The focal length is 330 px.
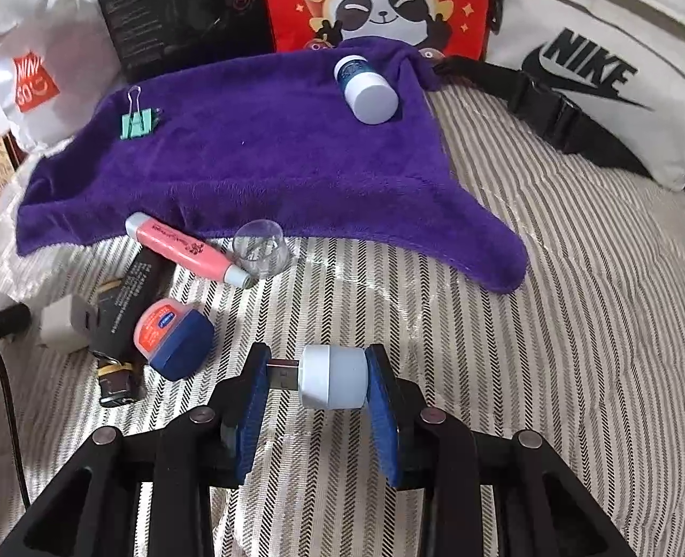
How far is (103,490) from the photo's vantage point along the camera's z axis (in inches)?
1.64

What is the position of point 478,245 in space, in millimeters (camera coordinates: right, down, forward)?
(67, -15, 151)

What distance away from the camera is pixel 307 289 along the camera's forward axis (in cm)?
16.5

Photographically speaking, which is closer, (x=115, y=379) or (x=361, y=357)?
(x=361, y=357)

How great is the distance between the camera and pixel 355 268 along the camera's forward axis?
170mm

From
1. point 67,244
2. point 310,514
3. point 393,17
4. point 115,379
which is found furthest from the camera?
point 393,17

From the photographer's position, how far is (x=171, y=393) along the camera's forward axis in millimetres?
137

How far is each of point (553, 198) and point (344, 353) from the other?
0.620 ft

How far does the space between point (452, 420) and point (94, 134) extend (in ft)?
1.252

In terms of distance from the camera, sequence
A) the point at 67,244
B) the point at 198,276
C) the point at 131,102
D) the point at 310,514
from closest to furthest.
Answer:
the point at 310,514
the point at 198,276
the point at 67,244
the point at 131,102

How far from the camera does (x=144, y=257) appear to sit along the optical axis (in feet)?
0.548

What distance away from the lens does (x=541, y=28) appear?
203 millimetres

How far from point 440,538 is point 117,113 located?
0.420m

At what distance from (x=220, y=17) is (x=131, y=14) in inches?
4.65

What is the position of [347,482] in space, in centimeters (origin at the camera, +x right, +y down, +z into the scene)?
(0.4, 8.2, 11.5)

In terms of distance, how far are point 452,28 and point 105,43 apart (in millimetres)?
418

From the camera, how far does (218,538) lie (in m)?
0.100

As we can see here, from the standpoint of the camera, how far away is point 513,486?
56 millimetres

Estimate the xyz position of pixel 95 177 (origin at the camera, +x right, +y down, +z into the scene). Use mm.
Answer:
(-233, -95, 237)

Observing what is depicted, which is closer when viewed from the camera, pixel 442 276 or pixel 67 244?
pixel 442 276

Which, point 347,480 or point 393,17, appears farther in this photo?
point 393,17

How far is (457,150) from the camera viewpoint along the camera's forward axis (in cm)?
22.3

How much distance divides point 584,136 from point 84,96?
55.8cm
